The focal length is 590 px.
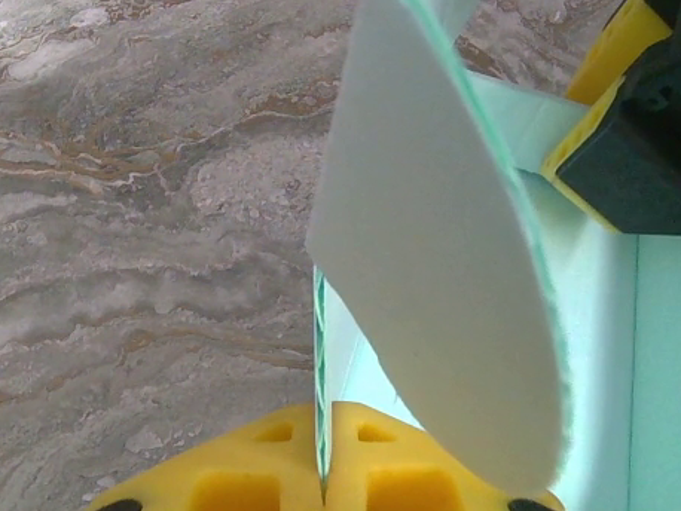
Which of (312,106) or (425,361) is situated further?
(312,106)

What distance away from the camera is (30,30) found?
0.258 metres

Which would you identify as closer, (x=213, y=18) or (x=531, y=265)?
(x=531, y=265)

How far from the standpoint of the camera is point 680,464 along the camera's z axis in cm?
18.8

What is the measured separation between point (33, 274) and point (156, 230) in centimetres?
4.6

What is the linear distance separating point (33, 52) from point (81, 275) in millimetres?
117

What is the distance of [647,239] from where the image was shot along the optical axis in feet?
0.766

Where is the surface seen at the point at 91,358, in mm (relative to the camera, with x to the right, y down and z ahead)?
(-85, 35, 196)

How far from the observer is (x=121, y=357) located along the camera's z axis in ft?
0.650

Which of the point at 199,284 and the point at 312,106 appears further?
the point at 312,106

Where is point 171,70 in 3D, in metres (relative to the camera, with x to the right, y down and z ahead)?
(-0.077, -0.085, 0.260)

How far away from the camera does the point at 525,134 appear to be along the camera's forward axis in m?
0.224

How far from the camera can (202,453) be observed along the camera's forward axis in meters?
0.075

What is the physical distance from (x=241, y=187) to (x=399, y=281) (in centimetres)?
18.1

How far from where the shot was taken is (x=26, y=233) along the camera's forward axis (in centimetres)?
21.3

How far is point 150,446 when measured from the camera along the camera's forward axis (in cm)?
18.7

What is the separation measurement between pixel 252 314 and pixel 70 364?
6.4cm
